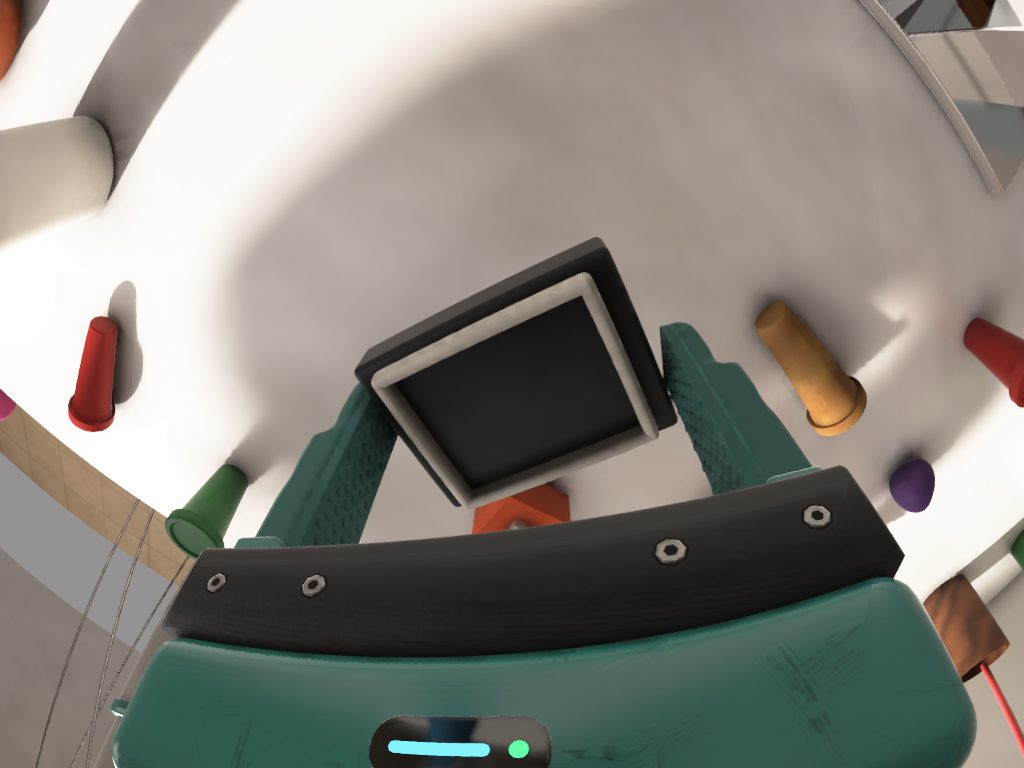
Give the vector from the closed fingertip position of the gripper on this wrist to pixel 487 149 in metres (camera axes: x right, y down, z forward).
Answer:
(-0.016, -0.118, 0.074)

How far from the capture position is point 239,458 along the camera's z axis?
335mm

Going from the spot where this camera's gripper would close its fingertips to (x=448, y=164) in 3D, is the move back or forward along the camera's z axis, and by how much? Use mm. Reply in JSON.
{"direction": "forward", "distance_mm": 78}

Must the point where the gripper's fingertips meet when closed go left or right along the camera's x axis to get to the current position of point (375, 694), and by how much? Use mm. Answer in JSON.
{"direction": "left", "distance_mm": 19}

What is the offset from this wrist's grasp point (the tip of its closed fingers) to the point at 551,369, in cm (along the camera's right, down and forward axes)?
(0.7, -0.2, -2.0)

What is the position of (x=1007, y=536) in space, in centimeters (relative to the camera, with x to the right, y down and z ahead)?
(67.9, 20.9, 38.7)

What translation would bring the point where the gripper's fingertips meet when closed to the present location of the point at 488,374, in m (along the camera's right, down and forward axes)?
(-0.010, -0.001, -0.018)

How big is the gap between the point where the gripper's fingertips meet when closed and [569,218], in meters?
0.127

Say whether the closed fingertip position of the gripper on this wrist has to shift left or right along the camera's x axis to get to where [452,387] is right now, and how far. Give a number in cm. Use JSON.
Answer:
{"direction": "left", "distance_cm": 2.0}

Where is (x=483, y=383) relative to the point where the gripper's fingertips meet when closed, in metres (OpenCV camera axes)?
(-0.011, 0.002, -0.017)

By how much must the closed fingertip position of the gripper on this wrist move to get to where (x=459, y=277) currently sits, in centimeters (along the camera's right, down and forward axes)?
(-3.2, -5.7, 10.9)

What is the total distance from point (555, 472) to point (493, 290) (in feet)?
0.185

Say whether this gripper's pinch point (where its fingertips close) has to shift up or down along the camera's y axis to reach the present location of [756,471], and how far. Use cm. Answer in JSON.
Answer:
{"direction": "down", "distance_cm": 1.8}

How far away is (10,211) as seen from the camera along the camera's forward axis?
0.476 ft

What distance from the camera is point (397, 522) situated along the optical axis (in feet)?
1.175

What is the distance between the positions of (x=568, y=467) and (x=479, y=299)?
5.5 cm

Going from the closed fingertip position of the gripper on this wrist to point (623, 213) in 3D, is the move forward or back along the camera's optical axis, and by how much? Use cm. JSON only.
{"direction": "forward", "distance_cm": 8.8}

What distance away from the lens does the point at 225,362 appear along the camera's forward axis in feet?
0.960

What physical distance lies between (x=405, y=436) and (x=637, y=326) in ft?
0.250

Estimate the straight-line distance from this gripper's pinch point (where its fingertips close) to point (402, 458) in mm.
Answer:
198
